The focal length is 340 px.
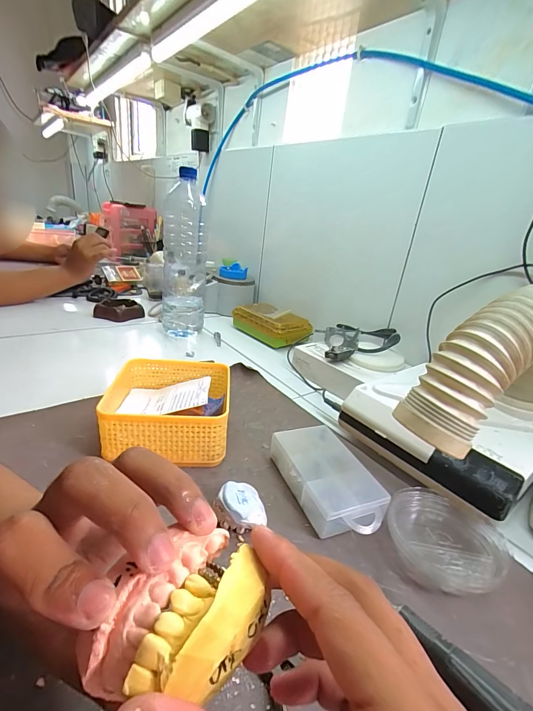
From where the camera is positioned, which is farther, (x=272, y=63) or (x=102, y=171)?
(x=102, y=171)

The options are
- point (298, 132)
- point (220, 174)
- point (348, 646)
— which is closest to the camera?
point (348, 646)

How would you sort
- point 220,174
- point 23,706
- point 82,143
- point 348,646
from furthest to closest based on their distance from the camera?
point 82,143 > point 220,174 > point 23,706 > point 348,646

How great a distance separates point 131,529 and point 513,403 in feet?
1.368

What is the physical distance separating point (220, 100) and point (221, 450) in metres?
0.986

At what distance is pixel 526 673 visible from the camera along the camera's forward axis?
8.61 inches

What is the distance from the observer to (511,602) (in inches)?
10.15

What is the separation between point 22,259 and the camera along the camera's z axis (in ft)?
3.656

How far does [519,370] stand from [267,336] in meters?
0.485

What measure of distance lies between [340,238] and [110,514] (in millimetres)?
846

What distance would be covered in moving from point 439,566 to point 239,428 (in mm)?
250

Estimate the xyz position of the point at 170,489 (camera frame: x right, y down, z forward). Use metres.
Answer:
(-0.042, 0.058, 0.147)

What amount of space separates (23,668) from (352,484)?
0.858 ft

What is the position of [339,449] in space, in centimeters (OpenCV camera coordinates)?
(7.8, 10.1, 35.8)

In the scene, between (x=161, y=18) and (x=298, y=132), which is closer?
(x=161, y=18)

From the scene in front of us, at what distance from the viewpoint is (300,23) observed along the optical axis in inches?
22.62

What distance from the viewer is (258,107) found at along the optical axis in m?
0.800

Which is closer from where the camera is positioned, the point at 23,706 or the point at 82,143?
the point at 23,706

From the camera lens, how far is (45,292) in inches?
30.60

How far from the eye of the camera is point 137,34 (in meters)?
0.644

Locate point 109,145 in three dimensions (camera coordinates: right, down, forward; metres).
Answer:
(-0.742, -0.995, 1.588)

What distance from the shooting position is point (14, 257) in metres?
1.110

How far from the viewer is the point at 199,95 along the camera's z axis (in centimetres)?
92.7
